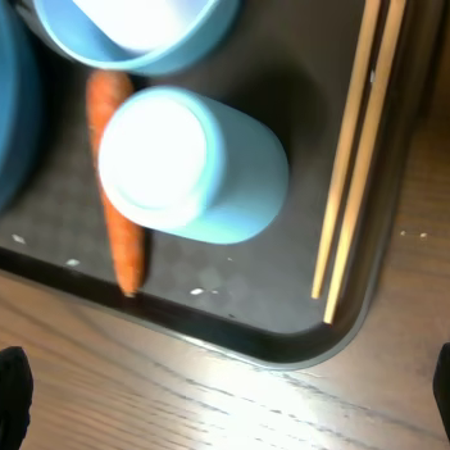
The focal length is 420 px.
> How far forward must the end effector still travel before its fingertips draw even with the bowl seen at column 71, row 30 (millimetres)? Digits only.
183
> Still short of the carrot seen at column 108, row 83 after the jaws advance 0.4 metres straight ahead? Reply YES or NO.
NO.
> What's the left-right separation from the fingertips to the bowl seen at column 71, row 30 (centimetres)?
left 8.6
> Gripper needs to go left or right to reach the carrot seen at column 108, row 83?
left
